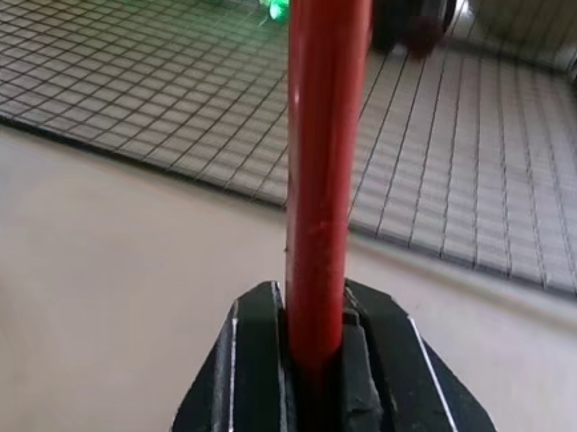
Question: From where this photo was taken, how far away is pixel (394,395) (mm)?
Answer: 64

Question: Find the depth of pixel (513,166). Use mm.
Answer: 273

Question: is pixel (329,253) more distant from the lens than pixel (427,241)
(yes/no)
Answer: no

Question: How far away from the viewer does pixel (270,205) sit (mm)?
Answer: 207

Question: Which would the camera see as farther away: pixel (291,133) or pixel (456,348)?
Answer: pixel (456,348)

